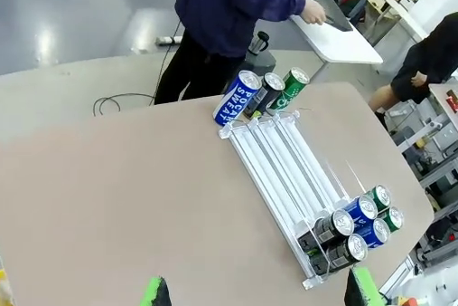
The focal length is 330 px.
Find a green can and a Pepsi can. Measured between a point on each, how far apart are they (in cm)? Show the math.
Green can: at (297, 79), depth ≈ 72.0 cm
Pepsi can: at (363, 211), depth ≈ 59.4 cm
Offset across the image ≈ 31.2 cm
Depth offset = 72.0 - 59.4 = 12.6 cm
Straight-line distance = √(offset across the image² + depth offset²) = √(31.2² + 12.6²) = 33.6 cm
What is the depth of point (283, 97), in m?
0.77
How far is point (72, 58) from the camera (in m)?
1.70
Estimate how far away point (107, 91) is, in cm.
171.5
